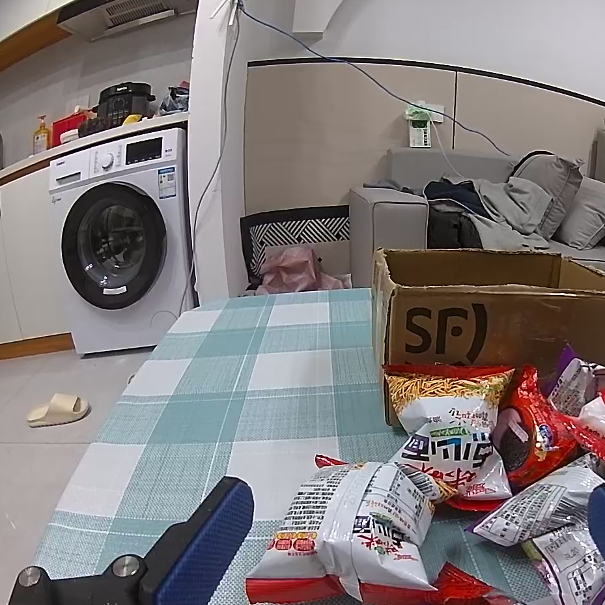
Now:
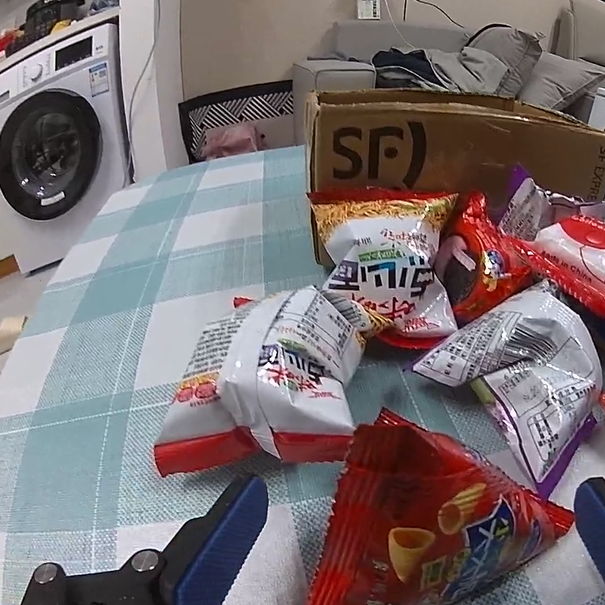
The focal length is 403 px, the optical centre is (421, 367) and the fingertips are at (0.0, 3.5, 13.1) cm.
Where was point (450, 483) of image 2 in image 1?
out of view
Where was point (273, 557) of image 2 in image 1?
out of view
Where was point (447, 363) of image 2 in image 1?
[503, 527]
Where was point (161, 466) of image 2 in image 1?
[251, 595]
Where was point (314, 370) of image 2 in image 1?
[396, 536]
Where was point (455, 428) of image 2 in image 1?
[506, 579]
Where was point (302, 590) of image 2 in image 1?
out of view
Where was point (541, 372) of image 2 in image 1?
[580, 535]
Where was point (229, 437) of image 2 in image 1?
[319, 582]
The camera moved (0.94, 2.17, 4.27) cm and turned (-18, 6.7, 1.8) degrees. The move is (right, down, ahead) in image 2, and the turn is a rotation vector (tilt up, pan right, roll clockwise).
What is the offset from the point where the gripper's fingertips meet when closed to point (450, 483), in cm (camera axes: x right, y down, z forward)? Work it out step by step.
Match in image 1: out of view, so can't triangulate
Estimated depth ~ 10.2 cm
Right of the camera ~ 0.8 cm
Down from the camera ~ 3.1 cm
From the fingertips = (right, down, depth) - fingertips = (0.8, 3.1, 10.2) - (0.0, 3.5, 13.1) = (0.8, -0.4, -2.9) cm
Would closing now pinch that exact spot? maybe
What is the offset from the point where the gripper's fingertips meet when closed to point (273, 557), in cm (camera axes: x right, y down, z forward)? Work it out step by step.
Match in image 1: out of view, so can't triangulate
Estimated depth ~ 14.6 cm
Right of the camera ~ -6.2 cm
Down from the camera ~ 7.9 cm
From the fingertips = (right, down, depth) - fingertips = (-6.2, 7.9, 14.6) - (0.0, 3.5, 13.1) = (-6.2, 4.4, 1.5) cm
Would closing now pinch that exact spot? no
